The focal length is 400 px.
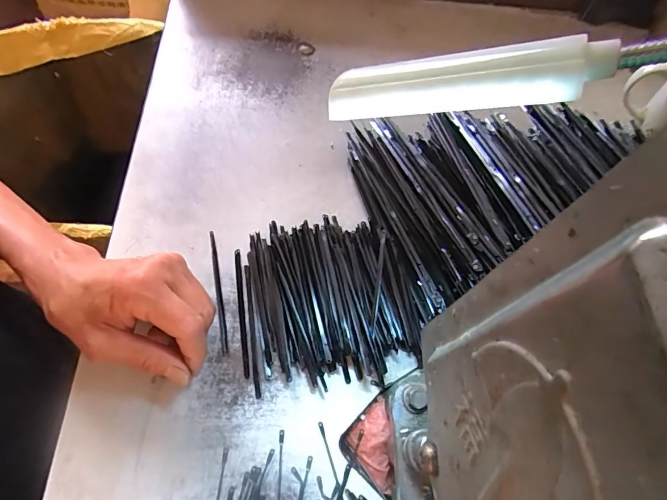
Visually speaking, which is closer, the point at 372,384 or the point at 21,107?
the point at 372,384

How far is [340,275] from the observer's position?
0.305 m

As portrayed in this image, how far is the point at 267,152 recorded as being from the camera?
0.369 meters

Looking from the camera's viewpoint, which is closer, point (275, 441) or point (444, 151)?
point (275, 441)

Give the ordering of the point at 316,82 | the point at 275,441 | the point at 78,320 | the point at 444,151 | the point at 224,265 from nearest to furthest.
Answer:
the point at 78,320 < the point at 275,441 < the point at 224,265 < the point at 444,151 < the point at 316,82

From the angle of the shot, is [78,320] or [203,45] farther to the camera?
[203,45]

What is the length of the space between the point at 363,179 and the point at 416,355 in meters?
0.157

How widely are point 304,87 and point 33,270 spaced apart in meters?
0.287

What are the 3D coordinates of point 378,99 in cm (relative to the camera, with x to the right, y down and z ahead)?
(1.5, -5.2, 13.7)

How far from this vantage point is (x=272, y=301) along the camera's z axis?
30.2 centimetres

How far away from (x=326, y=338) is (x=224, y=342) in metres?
0.076

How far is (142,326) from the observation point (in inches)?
10.17

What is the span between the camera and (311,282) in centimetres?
29.7

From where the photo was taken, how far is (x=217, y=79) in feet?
1.323

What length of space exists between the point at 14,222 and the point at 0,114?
38.7 centimetres

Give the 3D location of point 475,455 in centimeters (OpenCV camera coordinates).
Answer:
(3.5, 5.1, 9.9)

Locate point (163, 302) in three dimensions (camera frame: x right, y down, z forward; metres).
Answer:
(-0.101, 0.031, 0.235)

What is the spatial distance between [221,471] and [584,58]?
0.283m

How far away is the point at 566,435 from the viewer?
0.067 metres

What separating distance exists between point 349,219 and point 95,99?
618 mm

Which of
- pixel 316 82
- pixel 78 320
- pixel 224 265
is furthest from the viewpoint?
pixel 316 82

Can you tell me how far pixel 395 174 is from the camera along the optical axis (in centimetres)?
34.5

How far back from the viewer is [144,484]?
25.1 centimetres
